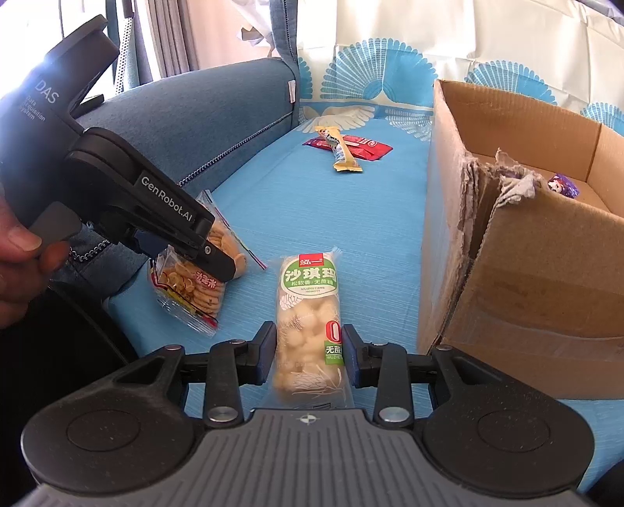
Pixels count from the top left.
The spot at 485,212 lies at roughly 8cm from the camera.
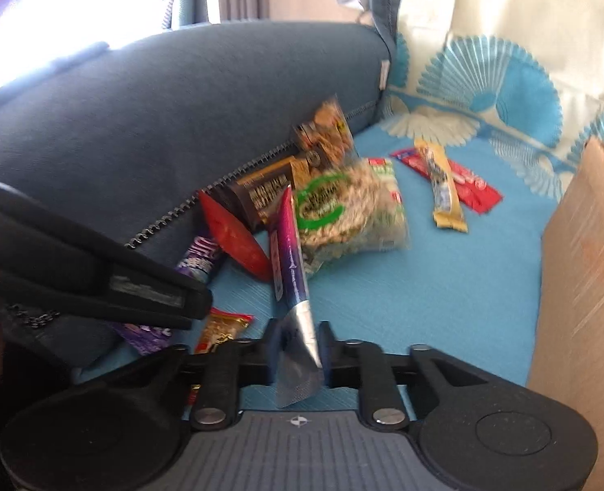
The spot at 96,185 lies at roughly 15cm from the camera.
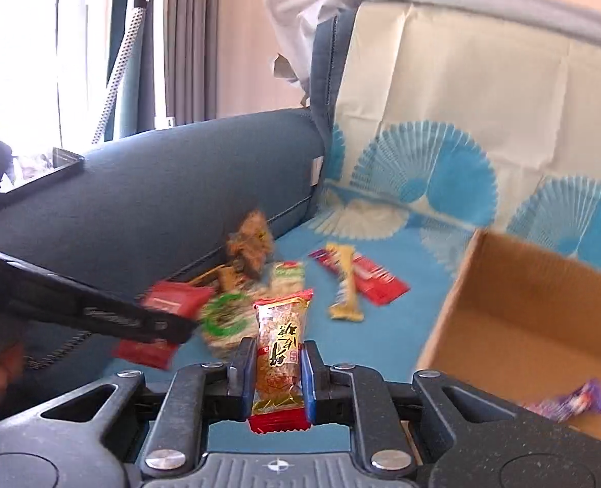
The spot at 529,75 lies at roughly 52cm from the camera.
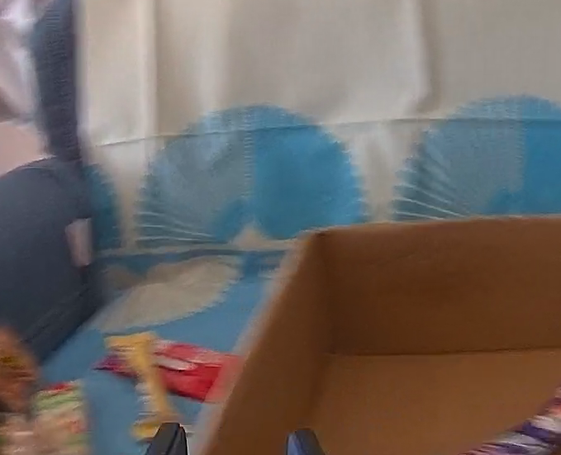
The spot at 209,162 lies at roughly 69cm from the camera.
